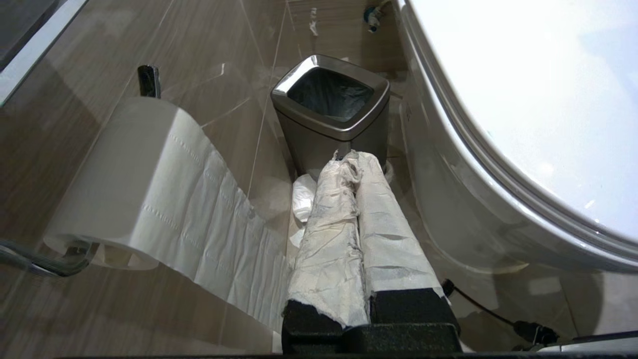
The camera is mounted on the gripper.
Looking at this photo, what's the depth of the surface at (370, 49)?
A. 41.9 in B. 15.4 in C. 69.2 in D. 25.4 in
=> A
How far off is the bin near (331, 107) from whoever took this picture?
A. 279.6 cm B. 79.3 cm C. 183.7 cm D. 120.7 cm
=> B
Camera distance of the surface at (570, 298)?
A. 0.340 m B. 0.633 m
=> B
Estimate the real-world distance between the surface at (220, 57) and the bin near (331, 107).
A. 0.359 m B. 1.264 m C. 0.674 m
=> A
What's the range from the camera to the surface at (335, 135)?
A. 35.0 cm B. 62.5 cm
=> B
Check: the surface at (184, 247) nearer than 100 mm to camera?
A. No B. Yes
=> A
